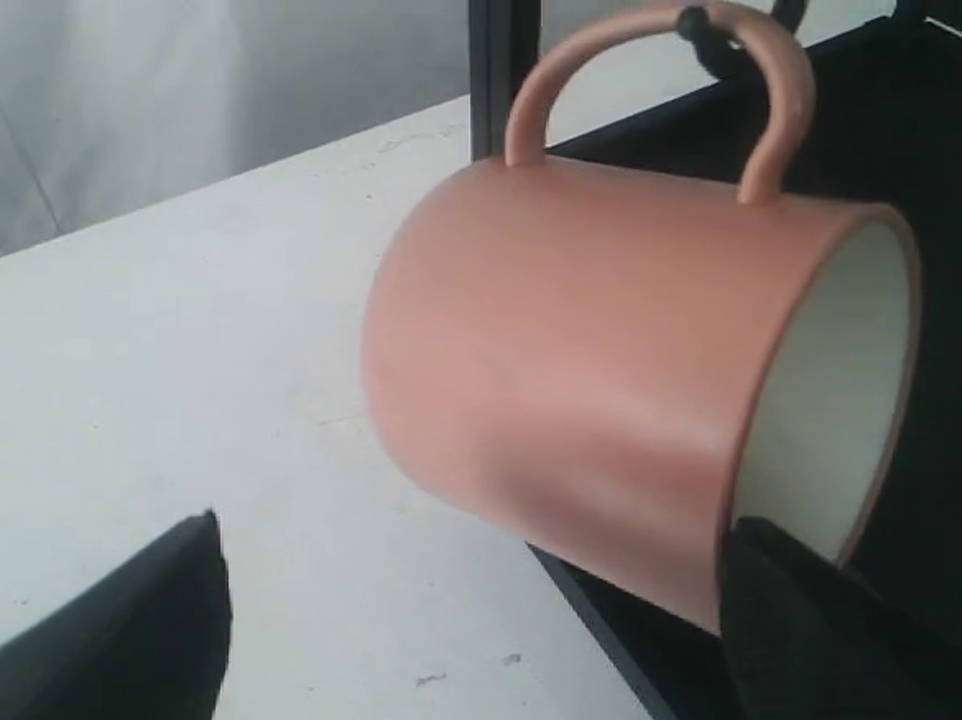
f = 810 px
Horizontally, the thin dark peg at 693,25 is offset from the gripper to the right.
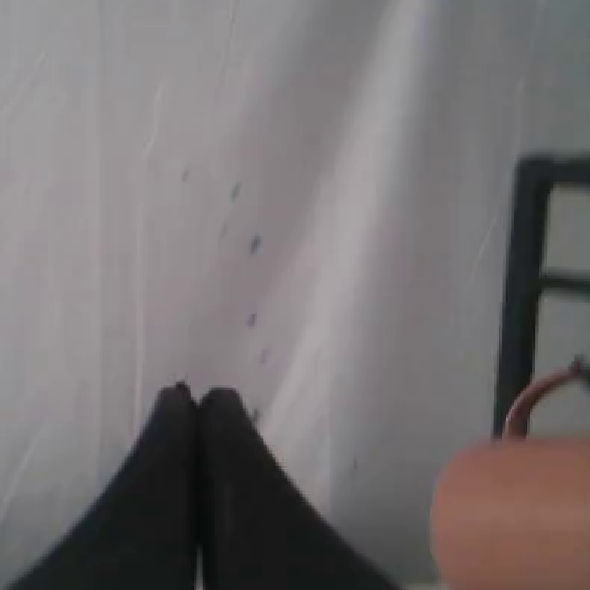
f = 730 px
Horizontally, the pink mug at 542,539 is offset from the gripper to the right.
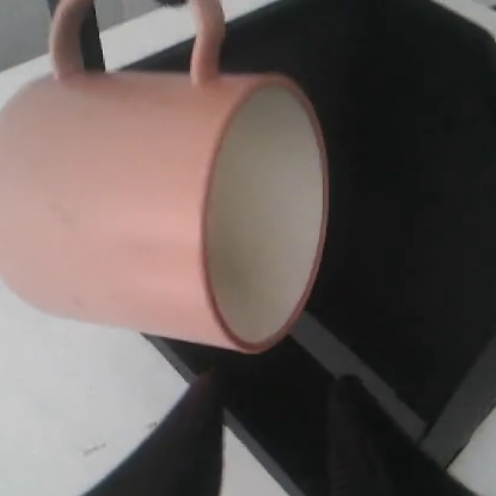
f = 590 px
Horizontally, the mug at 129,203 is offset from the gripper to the left.
